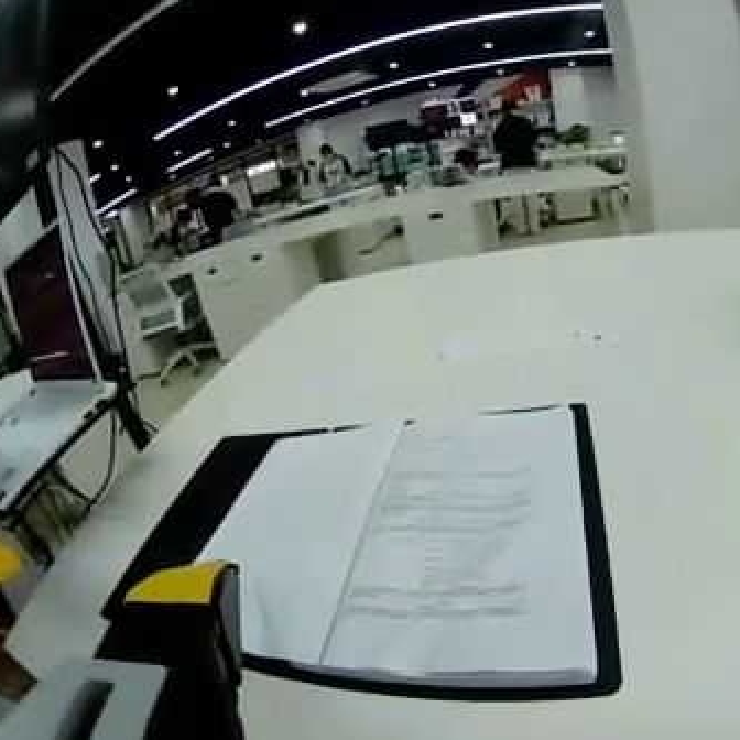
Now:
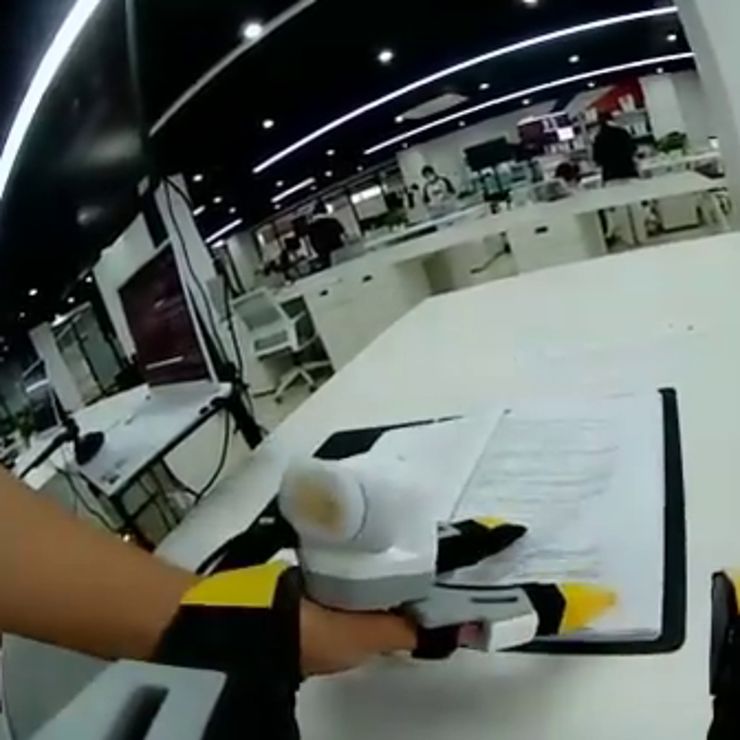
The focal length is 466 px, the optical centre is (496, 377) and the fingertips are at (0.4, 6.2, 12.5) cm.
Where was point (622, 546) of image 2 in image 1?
[546, 581]
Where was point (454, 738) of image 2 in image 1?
out of view
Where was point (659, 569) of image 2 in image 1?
[587, 607]
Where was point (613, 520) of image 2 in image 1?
[534, 553]
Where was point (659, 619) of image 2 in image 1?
[594, 661]
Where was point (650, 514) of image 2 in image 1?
[572, 546]
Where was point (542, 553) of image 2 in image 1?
[462, 590]
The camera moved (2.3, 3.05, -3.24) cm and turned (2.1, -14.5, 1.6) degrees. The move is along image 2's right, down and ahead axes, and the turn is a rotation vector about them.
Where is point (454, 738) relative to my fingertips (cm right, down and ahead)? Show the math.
Same point in image 1: out of view, so can't triangulate
Depth ≈ 21.5 cm
Right of the camera ≈ -2.5 cm
Down from the camera ≈ 21.5 cm
From the fingertips = (right, down, depth) − fingertips = (-2.5, 21.5, 21.5) − (0.4, 6.2, 12.5) = (-2.9, 15.3, 9.0) cm
Between the fingers? no
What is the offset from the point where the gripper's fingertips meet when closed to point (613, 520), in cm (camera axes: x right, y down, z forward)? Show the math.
Same point in image 1: (534, 553)
Lens distortion: small
Without the rotation = (534, 553) rotated by (-2.1, 14.5, -1.6) degrees = (665, 581)
Shift in y = 581 − 520 = 61 px
Pixels from centre = 581 − 377 = 204 px
Depth = (focal length × move down − pixels from centre × move ahead) ÷ shift = (466 × 3.05 − 204 × (-3.24)) ÷ 61 = (1421.3 − (-660.96)) ÷ 61 = 2082.26 ÷ 61 = 34.1 cm
Right of the camera ≈ 9.0 cm
Down from the camera ≈ 11.1 cm
From the fingertips = (right, down, depth) − fingertips = (9.0, 11.1, 34.1) − (0.4, 6.2, 12.5) = (8.6, 4.9, 21.6) cm
Between the fingers? no
